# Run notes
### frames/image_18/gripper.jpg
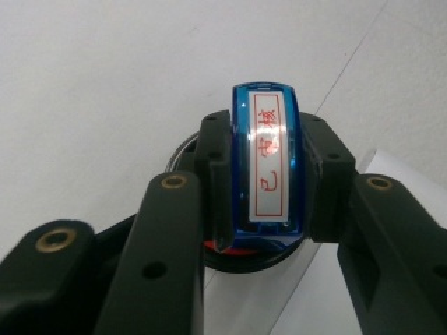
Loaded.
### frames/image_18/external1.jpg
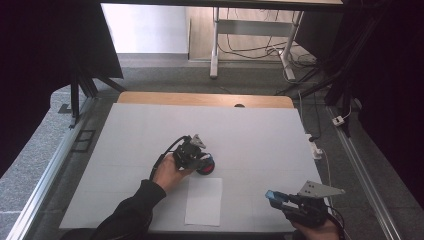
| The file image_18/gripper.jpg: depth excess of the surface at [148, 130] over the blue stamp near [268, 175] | 6 centimeters. |
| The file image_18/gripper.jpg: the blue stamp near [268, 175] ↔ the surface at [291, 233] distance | 2 centimeters. |
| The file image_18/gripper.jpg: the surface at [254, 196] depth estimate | 10 centimeters. |
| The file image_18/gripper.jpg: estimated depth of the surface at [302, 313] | 13 centimeters. |
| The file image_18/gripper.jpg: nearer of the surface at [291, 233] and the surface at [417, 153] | The surface at [291, 233]. |
